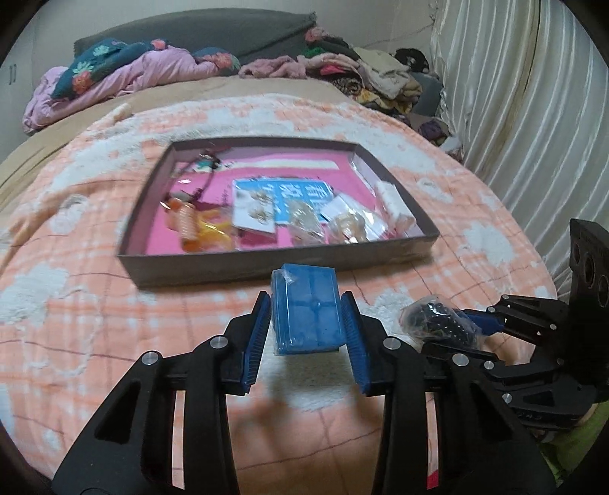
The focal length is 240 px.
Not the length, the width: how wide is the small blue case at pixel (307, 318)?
Roughly 3.2 centimeters.
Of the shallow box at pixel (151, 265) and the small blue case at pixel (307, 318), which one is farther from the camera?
The shallow box.
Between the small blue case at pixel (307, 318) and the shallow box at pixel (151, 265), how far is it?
Roughly 12.7 centimeters.
